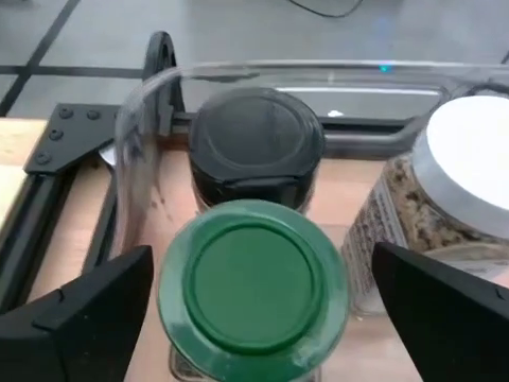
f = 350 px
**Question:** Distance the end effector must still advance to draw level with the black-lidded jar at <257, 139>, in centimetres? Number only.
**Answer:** 0.9

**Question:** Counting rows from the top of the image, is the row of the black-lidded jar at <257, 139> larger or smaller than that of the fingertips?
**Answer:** smaller

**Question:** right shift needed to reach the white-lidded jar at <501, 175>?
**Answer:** yes

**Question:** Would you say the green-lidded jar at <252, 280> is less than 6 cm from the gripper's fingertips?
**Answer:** yes

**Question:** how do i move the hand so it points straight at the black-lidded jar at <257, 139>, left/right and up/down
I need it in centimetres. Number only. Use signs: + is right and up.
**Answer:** [-0.1, 3.5]

